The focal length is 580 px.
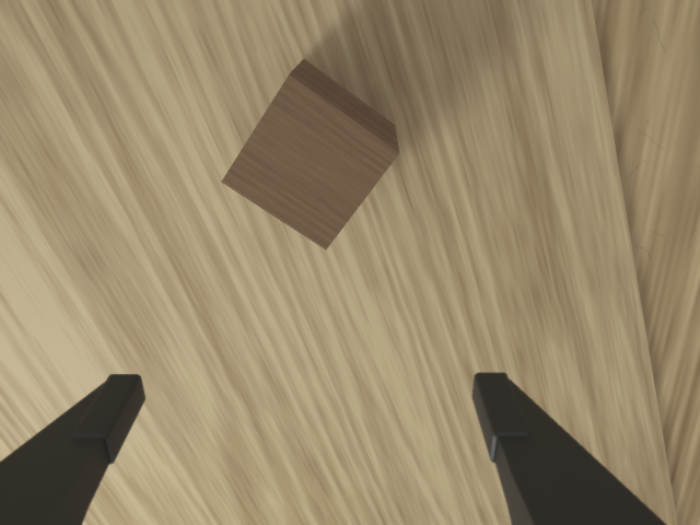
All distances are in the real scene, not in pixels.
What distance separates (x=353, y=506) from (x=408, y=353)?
0.346 ft

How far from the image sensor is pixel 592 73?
0.723 feet

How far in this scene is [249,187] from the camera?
7.82 inches

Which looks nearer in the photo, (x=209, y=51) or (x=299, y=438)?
(x=209, y=51)

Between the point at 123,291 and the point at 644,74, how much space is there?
23.8 cm

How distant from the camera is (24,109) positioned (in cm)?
23.3

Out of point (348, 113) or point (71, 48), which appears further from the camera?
point (71, 48)

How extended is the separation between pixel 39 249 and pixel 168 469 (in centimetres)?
13.6

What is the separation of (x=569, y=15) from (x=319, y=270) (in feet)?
0.462

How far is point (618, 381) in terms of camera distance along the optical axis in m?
0.280

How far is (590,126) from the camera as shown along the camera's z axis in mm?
229

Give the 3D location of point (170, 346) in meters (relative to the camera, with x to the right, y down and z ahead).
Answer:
(-0.087, 0.040, 0.280)

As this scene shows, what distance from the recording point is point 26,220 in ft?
0.834

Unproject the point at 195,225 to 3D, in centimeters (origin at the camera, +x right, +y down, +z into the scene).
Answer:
(-6.7, -1.6, 25.3)

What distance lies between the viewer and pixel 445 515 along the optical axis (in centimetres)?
32.3

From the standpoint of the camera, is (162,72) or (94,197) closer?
(162,72)

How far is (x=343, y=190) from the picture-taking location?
0.198m
